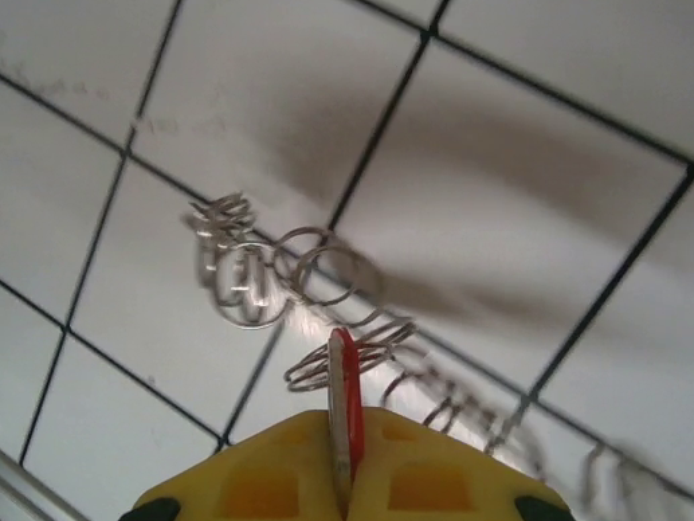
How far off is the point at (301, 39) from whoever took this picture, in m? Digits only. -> 0.20
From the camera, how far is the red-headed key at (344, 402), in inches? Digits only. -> 3
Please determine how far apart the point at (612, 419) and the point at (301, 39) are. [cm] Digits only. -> 18
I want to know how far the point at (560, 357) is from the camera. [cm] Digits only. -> 20
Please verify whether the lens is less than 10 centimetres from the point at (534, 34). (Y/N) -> N
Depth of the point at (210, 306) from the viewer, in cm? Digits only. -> 24
